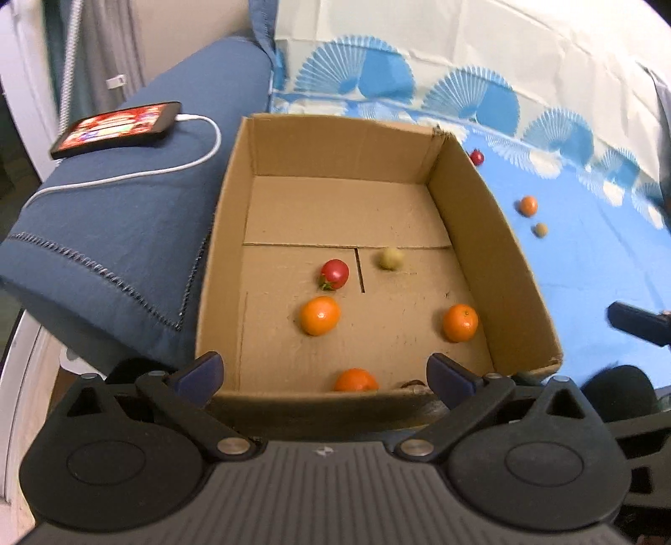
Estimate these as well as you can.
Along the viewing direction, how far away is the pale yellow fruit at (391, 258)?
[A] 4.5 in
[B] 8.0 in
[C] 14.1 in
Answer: [C]
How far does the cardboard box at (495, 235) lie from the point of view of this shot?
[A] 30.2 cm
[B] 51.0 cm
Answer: [A]
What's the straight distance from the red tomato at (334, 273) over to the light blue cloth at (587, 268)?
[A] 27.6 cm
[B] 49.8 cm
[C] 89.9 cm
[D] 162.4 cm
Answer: [B]
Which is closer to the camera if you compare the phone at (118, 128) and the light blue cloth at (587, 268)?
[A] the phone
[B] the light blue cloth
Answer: [A]
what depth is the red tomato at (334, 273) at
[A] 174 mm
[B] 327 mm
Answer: [B]
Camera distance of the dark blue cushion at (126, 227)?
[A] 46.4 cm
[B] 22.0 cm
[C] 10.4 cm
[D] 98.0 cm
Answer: [B]
